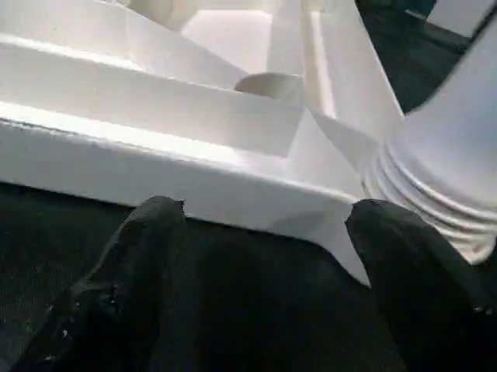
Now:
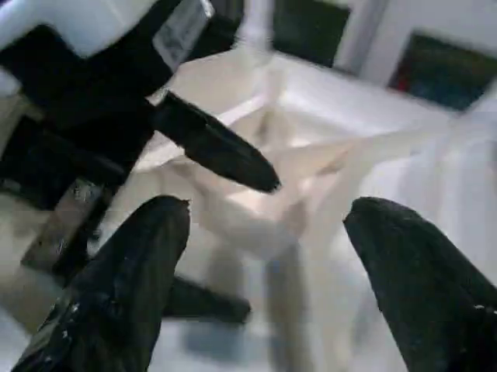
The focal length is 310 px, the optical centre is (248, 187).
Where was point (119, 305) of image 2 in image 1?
on the gripper
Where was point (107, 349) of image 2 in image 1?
on the gripper
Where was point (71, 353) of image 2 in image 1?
on the gripper
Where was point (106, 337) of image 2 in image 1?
on the gripper
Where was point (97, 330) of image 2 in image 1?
on the gripper
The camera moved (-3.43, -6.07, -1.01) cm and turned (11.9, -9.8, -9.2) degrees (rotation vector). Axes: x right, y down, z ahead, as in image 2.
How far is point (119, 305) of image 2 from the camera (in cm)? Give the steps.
In image 1: it moves with the camera, so can't triangulate
Estimated depth ≈ 5.8 cm
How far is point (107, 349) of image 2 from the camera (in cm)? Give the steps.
In image 1: it moves with the camera, so can't triangulate
Estimated depth ≈ 5.6 cm
